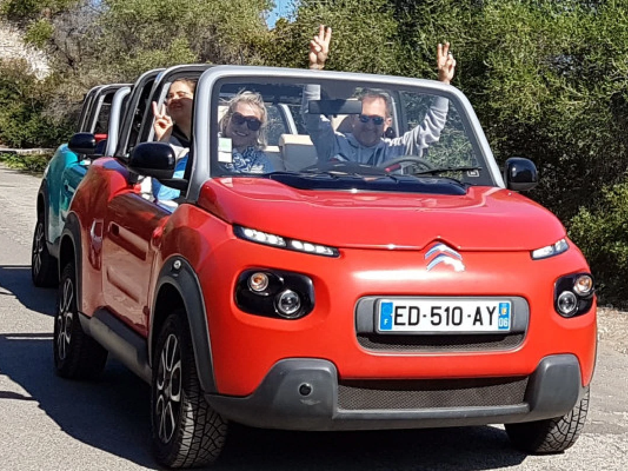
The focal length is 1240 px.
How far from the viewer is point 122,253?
237 inches

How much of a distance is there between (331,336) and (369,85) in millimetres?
1964

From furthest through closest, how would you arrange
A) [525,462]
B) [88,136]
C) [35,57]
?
[35,57]
[88,136]
[525,462]

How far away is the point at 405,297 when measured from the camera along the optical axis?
4.54 metres

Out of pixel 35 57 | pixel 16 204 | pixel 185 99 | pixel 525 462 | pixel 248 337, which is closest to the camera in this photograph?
pixel 248 337

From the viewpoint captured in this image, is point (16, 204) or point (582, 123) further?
point (16, 204)

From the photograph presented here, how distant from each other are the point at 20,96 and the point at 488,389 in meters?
54.0

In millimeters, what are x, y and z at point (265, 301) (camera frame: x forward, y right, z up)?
(4535, -178, -242)

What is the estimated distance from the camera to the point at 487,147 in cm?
609

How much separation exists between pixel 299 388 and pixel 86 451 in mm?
1365

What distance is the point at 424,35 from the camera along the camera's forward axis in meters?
14.7

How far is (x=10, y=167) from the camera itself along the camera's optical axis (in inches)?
1399

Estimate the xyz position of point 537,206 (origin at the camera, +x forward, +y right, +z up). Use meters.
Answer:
(5.30, 0.95, 0.12)

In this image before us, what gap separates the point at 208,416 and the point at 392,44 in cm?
1243

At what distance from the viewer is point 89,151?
338 inches

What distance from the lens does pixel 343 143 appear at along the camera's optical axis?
229 inches

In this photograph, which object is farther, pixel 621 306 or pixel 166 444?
pixel 621 306

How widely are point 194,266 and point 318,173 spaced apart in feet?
3.27

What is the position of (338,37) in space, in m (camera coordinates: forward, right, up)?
(17.08, 0.33, 2.72)

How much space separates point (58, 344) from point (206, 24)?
26.7 metres

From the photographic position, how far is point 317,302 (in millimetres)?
4500

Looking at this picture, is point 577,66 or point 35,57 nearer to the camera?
point 577,66

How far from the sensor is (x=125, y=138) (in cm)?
707
